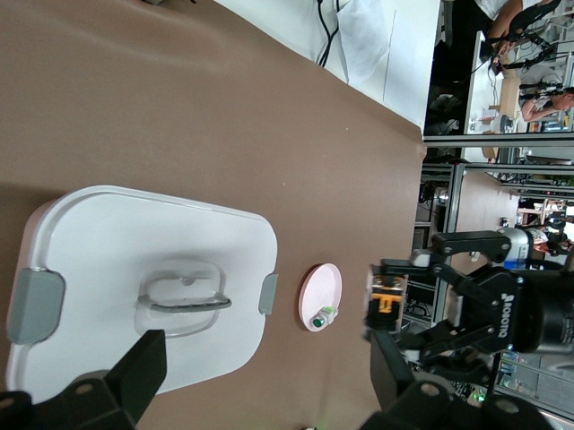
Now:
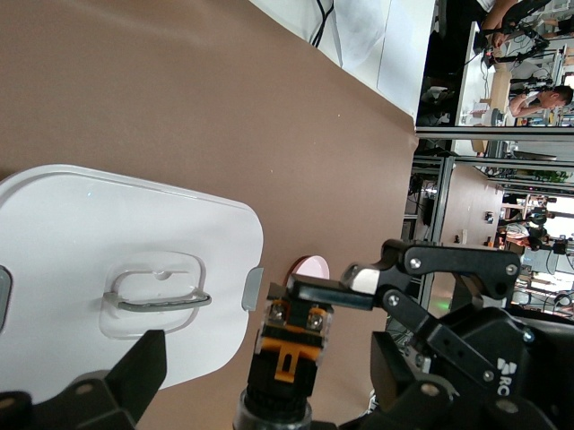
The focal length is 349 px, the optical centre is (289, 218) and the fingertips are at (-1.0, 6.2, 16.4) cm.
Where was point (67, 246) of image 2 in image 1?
[108, 256]
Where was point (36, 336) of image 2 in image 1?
[83, 334]
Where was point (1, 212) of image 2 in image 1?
[57, 228]
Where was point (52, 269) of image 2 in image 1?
[96, 275]
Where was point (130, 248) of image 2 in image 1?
[159, 257]
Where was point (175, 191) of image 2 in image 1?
[196, 205]
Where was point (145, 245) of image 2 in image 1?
[172, 254]
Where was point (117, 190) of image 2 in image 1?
[147, 205]
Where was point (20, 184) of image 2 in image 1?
[70, 204]
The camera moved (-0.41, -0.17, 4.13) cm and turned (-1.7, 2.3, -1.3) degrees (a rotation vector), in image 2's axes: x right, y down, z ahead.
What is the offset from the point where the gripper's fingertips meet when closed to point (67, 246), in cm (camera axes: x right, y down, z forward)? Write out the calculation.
Same point in image 1: (108, 256)
Lens distortion: small
Corrected for the turn = (108, 256) rotated by (1.7, -2.3, 1.3) degrees = (90, 242)
Shift in x = 90 - 67 = 23 px
Pixels from centre = 90 - 289 = -199 px
Depth = (focal length × move right - pixels from centre × move ahead) / shift = (349 × (-0.41) - (-199) × 4.13) / 23 = (-143.09 - (-821.87)) / 23 = 678.78 / 23 = 29.5 cm
Right of the camera ≈ -19.0 cm
Down from the camera ≈ 2.4 cm
Offset = (right, down, depth) - fingertips = (-19.0, 2.4, 29.5) - (-1.0, 6.2, 16.4) = (-18.0, -3.8, 13.1) cm
Between the fingers? no
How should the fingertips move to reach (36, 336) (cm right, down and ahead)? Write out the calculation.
Same point in image 1: (83, 334)
Lens distortion: small
Corrected for the turn = (83, 334) rotated by (1.7, -2.3, 1.3) degrees = (63, 320)
Shift in x = 63 - 36 = 27 px
Pixels from centre = 63 - 289 = -226 px
Depth = (focal length × move right - pixels from centre × move ahead) / shift = (349 × (-0.41) - (-226) × 4.13) / 27 = (-143.09 - (-933.38)) / 27 = 790.29 / 27 = 29.3 cm
Right of the camera ≈ -21.6 cm
Down from the camera ≈ 10.0 cm
Offset = (right, down, depth) - fingertips = (-21.6, 10.0, 29.3) - (-1.0, 6.2, 16.4) = (-20.6, 3.8, 12.9) cm
Between the fingers? no
